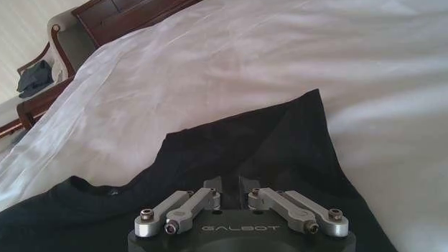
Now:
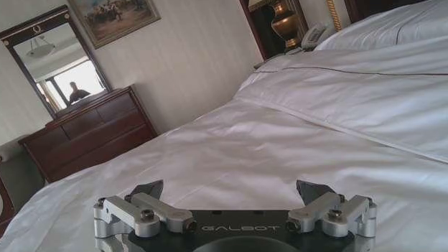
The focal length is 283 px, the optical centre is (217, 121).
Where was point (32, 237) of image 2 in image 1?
[98, 75]
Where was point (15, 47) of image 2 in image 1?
out of view
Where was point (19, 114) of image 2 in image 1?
out of view
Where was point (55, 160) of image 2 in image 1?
[107, 33]
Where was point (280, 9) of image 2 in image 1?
out of view
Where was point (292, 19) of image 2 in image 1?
out of view
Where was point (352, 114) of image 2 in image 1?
out of view
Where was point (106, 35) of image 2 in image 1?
out of view
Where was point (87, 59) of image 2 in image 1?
out of view
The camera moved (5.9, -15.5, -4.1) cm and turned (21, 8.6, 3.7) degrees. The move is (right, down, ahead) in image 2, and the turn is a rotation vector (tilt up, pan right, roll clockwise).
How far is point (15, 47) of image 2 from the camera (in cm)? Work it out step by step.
In image 1: out of view, so can't triangulate
Depth by eye ~ 284.4 cm
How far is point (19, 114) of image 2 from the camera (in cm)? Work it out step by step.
In image 1: out of view, so can't triangulate
Depth by eye ~ 299.1 cm
